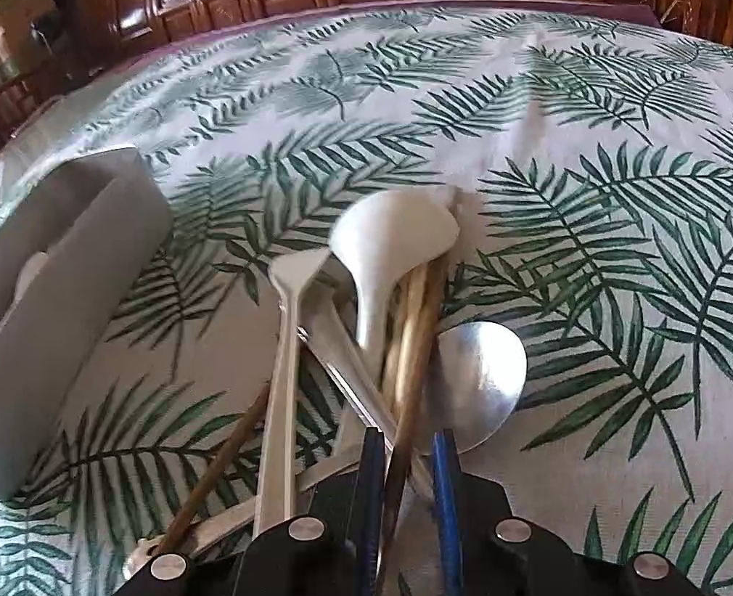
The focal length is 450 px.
Checking the spot at <495, 592> against the spot at <319, 14>, the farther from the camera turns out to be the spot at <319, 14>.
From the viewpoint of this photo, the spot at <588, 404> is 0.136 metres away.
The range from the camera to the spot at <646, 304> is 0.156 metres.
Out of the spot at <534, 184> and the spot at <443, 484>, closest to the camera is the spot at <443, 484>.
From where the picture was taken, the spot at <141, 303> is about 0.220 metres away.
